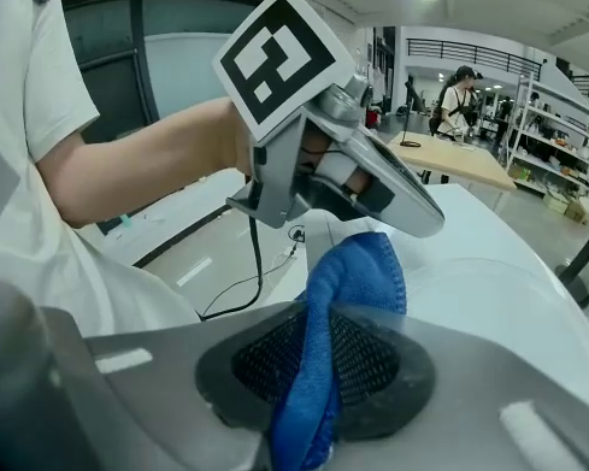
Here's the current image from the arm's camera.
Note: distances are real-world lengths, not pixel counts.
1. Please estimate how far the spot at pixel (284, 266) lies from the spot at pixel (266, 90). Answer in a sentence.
The straight-line distance between the spot at pixel (284, 266) and the spot at pixel (266, 90) is 146 cm.
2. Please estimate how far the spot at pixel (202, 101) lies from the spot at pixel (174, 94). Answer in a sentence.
The straight-line distance between the spot at pixel (202, 101) and the spot at pixel (174, 94) is 33 cm.
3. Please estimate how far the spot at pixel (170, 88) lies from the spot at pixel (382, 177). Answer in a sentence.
The straight-line distance between the spot at pixel (170, 88) and the spot at pixel (382, 177) is 229 cm.
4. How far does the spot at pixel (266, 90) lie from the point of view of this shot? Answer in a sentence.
The camera is separated from the spot at pixel (266, 90) by 8 cm.
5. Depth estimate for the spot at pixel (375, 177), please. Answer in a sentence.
The spot at pixel (375, 177) has a depth from the camera of 10 cm.
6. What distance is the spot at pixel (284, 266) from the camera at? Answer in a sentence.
By my estimate, the spot at pixel (284, 266) is 150 cm from the camera.
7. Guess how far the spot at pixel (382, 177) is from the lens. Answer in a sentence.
The spot at pixel (382, 177) is at a depth of 10 cm.
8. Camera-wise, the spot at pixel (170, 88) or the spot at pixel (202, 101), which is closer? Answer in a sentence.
Weighing the spot at pixel (170, 88) against the spot at pixel (202, 101) for camera distance, the nearer is the spot at pixel (170, 88).
